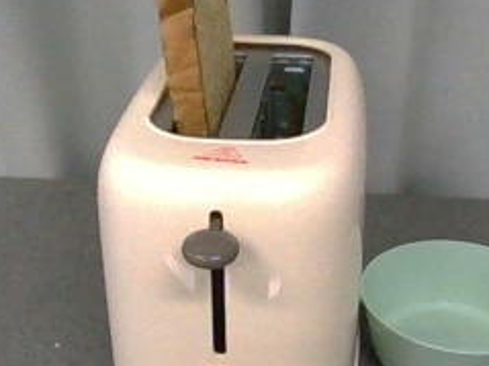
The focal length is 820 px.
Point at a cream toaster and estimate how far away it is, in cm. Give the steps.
Location: (236, 272)
Edge pixels: (101, 240), (361, 240)
Apparent span = 361 - 101 = 260 px
Actual span ≈ 12.1 cm
Depth = focal length × actual span / apparent span = 820 × 12.1 / 260 = 38.2 cm
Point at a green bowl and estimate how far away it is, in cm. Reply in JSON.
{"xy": [459, 315], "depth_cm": 54.7}
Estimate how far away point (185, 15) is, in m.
0.394
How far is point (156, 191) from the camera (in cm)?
35.5
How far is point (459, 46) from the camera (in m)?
0.630
